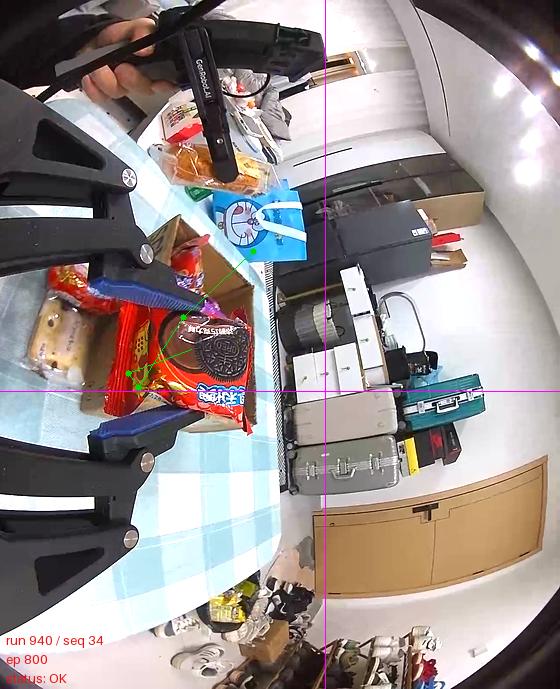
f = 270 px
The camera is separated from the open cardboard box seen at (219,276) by 372 mm.
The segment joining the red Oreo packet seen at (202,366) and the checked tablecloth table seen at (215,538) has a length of 371 mm.
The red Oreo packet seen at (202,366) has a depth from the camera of 114 mm.
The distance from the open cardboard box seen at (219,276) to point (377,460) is 1716 mm.
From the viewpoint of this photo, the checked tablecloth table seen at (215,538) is 346 mm away.
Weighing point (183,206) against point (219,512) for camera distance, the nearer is point (219,512).
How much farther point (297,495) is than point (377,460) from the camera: 343 mm.
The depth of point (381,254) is 2148 mm.
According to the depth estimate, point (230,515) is 398 mm from the camera.
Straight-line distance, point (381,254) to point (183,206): 2204 mm.
